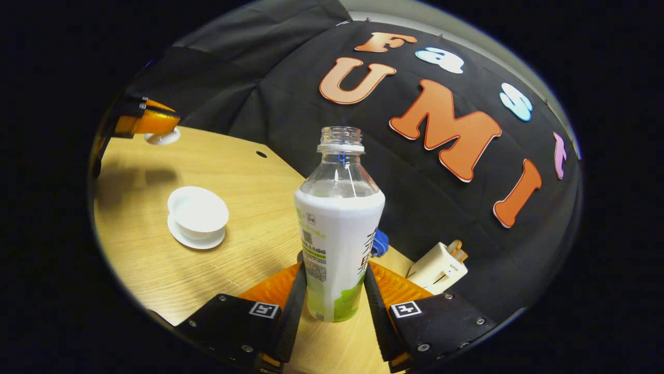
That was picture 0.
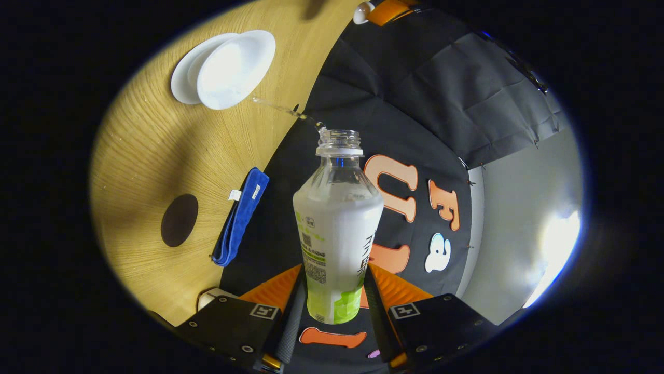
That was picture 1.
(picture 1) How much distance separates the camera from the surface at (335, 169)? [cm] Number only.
8.7
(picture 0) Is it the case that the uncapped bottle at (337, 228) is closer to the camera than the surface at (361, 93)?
Yes
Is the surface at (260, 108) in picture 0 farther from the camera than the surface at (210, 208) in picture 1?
Yes
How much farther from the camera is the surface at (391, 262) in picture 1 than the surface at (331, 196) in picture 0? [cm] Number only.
48.2
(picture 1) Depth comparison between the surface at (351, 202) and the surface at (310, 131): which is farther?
surface at (310, 131)
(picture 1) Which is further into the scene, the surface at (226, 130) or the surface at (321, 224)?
surface at (226, 130)
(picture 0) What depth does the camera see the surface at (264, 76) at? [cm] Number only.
63.4
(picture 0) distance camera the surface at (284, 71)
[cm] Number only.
60.4
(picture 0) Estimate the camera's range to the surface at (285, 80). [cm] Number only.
60.6
